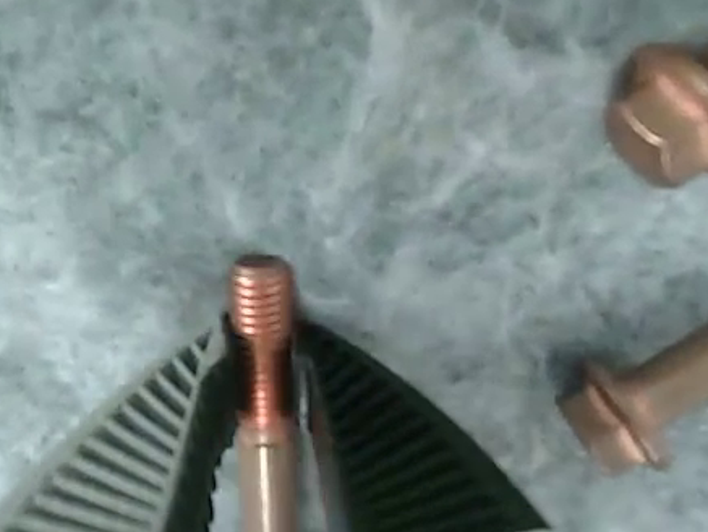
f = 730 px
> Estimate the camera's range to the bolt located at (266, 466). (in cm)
11.9 cm
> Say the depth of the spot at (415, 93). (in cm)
10.0 cm
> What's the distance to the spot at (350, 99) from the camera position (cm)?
9.9 cm
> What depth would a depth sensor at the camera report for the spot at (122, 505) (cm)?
8.7 cm
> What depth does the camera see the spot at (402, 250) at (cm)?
10.9 cm
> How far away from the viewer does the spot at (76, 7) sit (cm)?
9.3 cm
